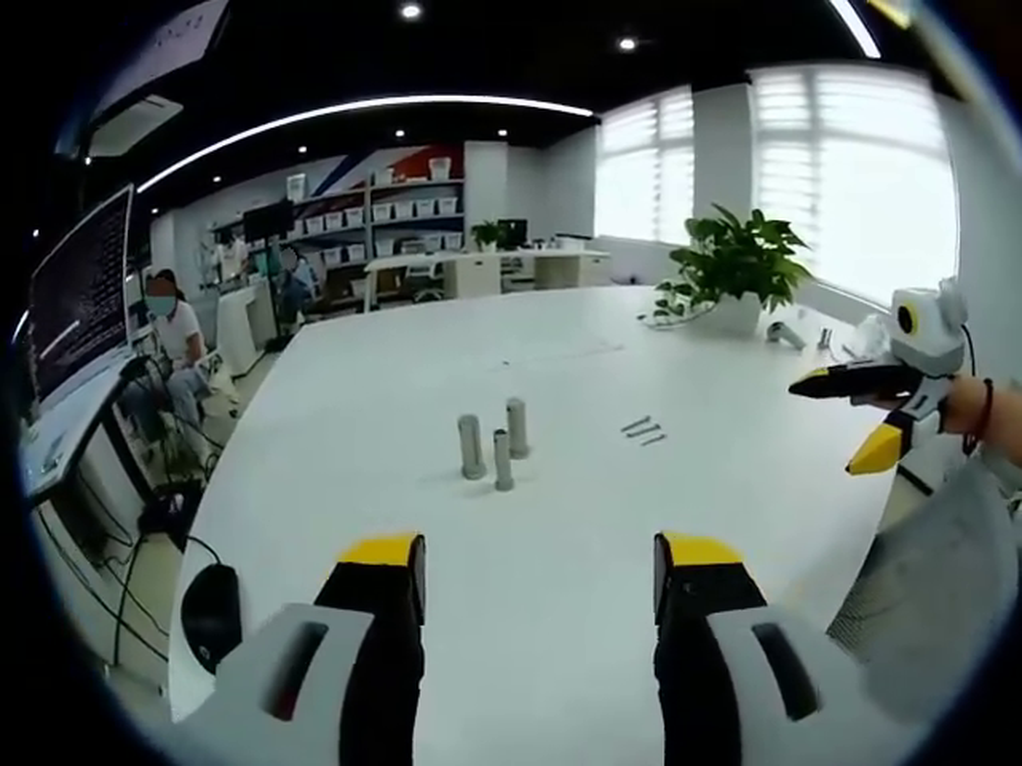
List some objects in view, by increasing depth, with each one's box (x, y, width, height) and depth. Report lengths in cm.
- white desk: [193, 287, 700, 479]; 18.6 cm
- gray cylinder: [493, 429, 21, 63]; 31.4 cm
- gray cylinder: [458, 415, 27, 65]; 32.6 cm
- gray cylinder: [506, 397, 24, 63]; 35.8 cm
- green potted plant: [653, 204, 158, 131]; 72.5 cm
- white desk: [364, 249, 246, 64]; 295.5 cm
- white window blind: [596, 88, 99, 156]; 300.6 cm
- white storage bin: [343, 207, 21, 20]; 410.0 cm
- white storage bin: [372, 203, 21, 19]; 424.8 cm
- white storage bin: [430, 156, 22, 24]; 432.3 cm
- white storage bin: [347, 244, 19, 19]; 433.9 cm
- white storage bin: [394, 201, 21, 19]; 436.7 cm
- white storage bin: [375, 239, 19, 18]; 448.3 cm
- white storage bin: [442, 233, 21, 18]; 484.6 cm

